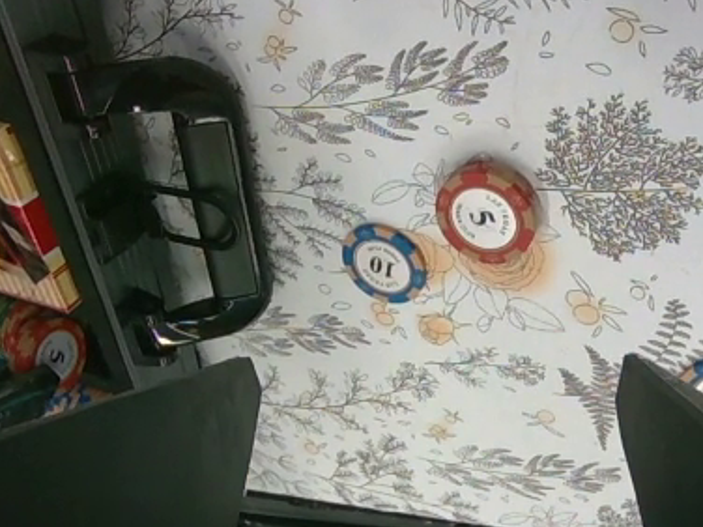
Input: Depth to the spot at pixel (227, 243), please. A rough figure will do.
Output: 0.33 metres
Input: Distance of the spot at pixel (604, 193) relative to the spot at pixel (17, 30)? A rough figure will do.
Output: 0.22 metres
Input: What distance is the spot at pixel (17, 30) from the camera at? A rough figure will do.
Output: 0.28 metres
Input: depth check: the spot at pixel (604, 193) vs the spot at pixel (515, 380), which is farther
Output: The spot at pixel (515, 380)
